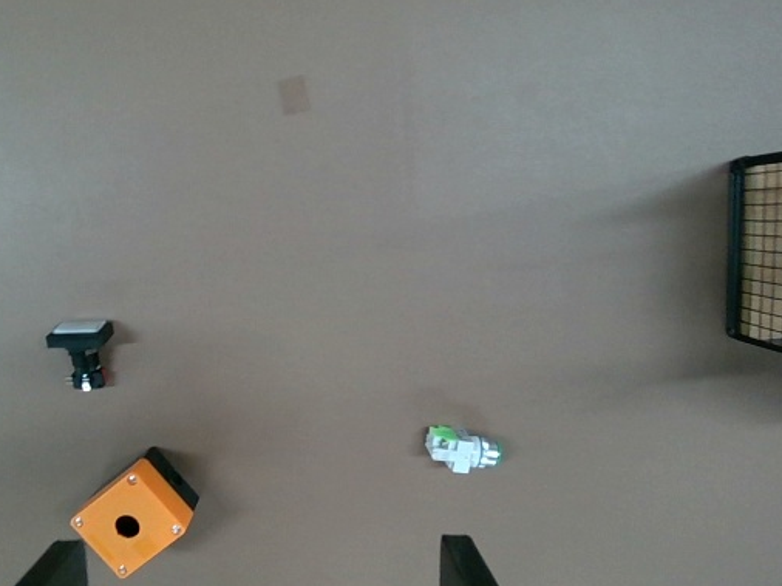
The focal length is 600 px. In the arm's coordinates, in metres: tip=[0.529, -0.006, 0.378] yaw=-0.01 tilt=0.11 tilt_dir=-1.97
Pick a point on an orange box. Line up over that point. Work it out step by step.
Orange box: pixel (139, 512)
Where the gripper would land: (310, 315)
Gap right in the picture ≈ -0.146 m
Gap up in the picture ≈ -0.157 m
Picture right, in the arm's axes = (cos(yaw), sin(yaw)) = (cos(-0.01), sin(-0.01)) = (1.000, -0.010)
Picture up, in the arm's axes = (-sin(yaw), cos(yaw)) = (0.010, 1.000)
Move = gap right * picture right + gap up * picture up = -0.146 * (1.000, -0.010) + (-0.157) * (0.010, 1.000) = (-0.148, -0.156) m
Goal = tip + move = (0.529, -0.006) + (-0.148, -0.156) = (0.381, -0.162) m
Distance to move = sqrt((-0.148)^2 + (-0.156)^2) = 0.215 m
Lined up before the move (within 0.02 m)? 0.215 >= 0.02, so no
